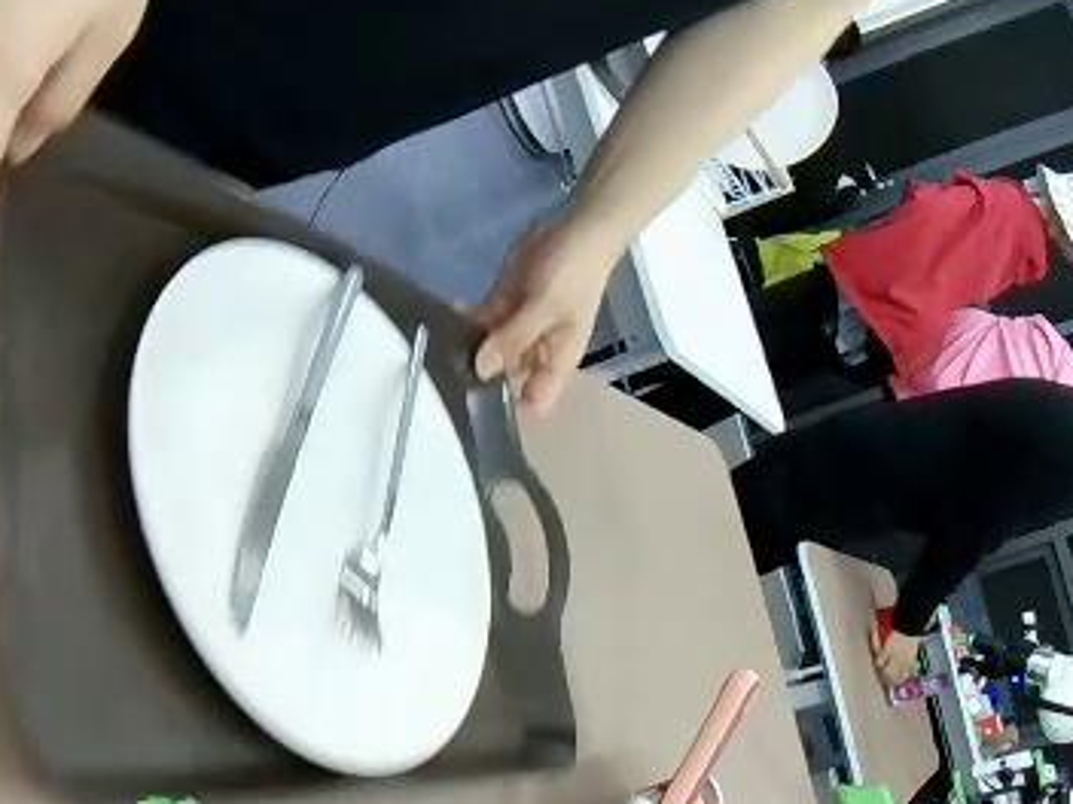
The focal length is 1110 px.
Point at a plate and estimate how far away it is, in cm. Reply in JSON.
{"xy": [236, 324], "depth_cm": 50.7}
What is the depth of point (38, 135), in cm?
39.3
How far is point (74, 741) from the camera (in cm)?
36.7
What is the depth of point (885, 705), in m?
2.40
